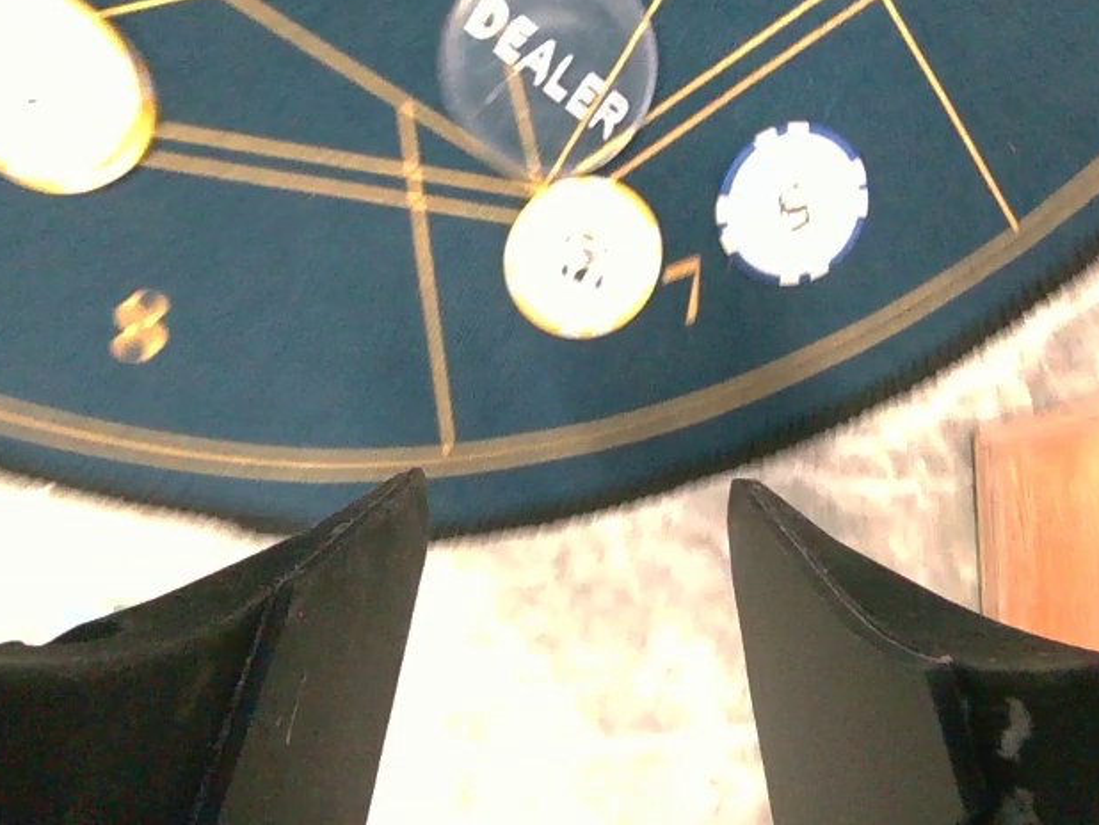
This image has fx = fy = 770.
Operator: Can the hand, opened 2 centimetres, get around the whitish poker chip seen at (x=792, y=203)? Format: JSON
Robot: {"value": false}
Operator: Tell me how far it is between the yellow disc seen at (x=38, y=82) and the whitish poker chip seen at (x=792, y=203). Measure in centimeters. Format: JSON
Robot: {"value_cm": 18.1}
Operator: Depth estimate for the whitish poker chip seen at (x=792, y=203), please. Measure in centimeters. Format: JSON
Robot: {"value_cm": 20.0}
